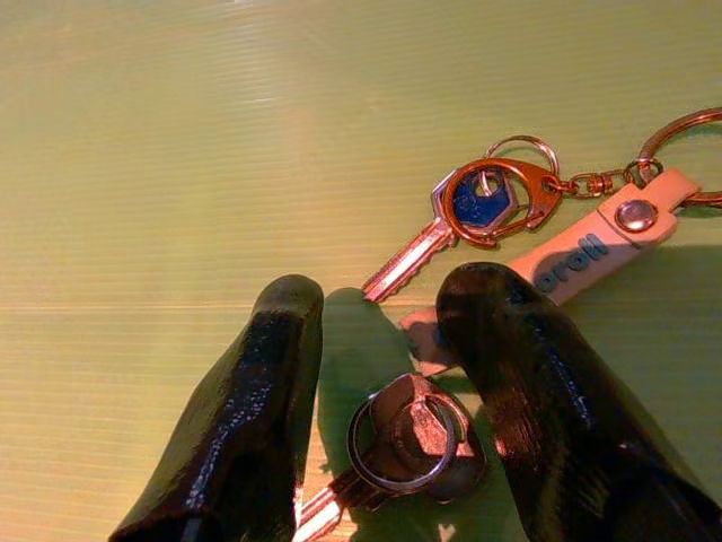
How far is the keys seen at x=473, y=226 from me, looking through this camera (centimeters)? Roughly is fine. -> 11
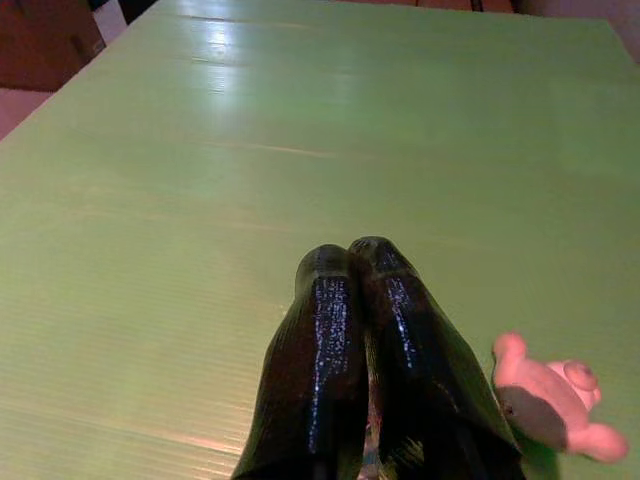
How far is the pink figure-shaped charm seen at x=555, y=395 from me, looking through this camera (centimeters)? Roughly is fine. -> 16
